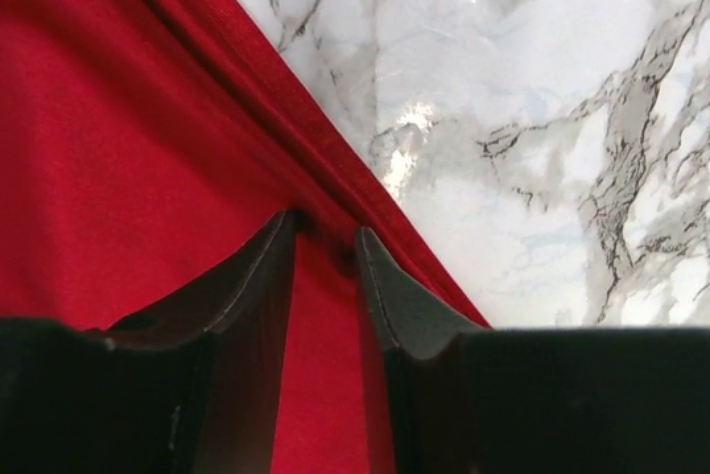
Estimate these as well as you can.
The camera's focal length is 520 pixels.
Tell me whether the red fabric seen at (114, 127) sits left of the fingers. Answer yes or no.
yes
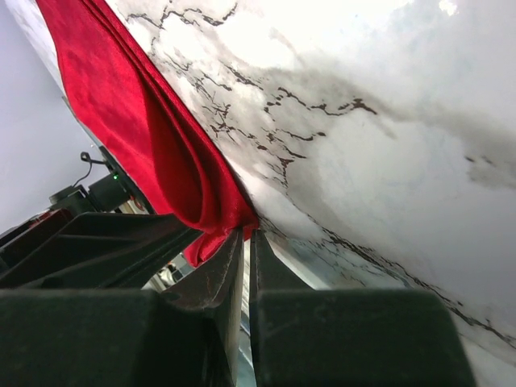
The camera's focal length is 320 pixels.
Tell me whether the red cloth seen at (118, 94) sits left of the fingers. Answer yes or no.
yes
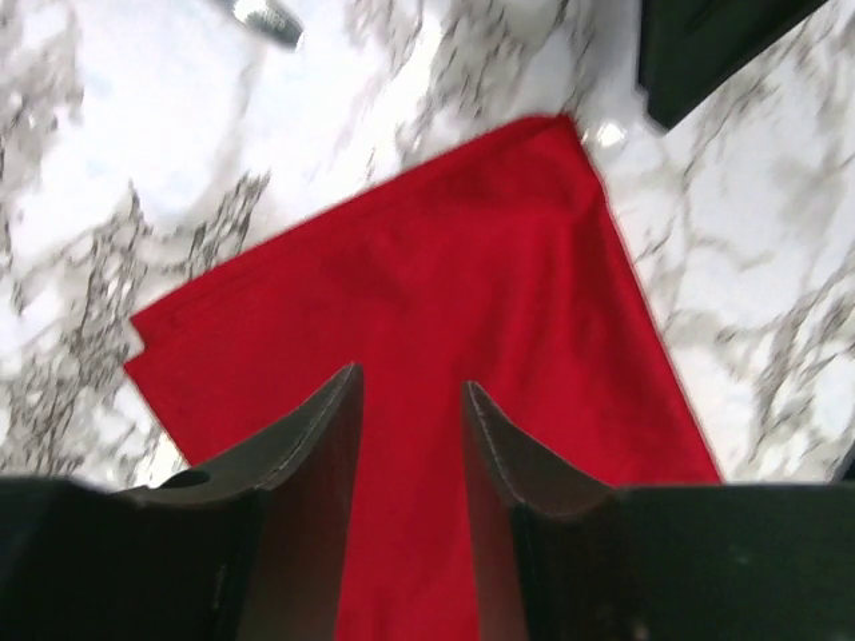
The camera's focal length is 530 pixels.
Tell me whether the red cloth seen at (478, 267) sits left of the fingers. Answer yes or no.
no
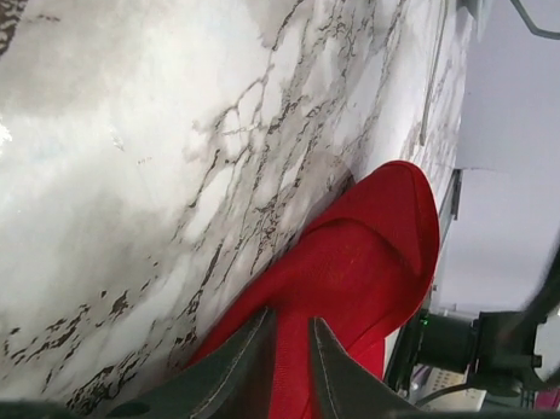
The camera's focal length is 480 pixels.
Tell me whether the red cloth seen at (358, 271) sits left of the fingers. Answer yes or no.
no
